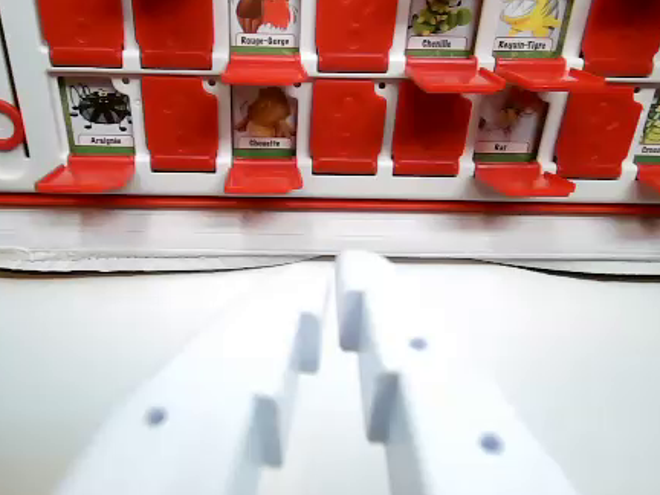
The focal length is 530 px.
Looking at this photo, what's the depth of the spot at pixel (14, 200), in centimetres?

20.4 centimetres

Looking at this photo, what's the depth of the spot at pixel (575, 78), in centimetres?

18.6 centimetres

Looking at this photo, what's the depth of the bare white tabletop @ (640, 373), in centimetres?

23.0 centimetres

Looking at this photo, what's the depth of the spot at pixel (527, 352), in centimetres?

22.7 centimetres

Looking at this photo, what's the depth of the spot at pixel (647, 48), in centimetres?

20.1 centimetres

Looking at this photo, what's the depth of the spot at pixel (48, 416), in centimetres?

19.9 centimetres

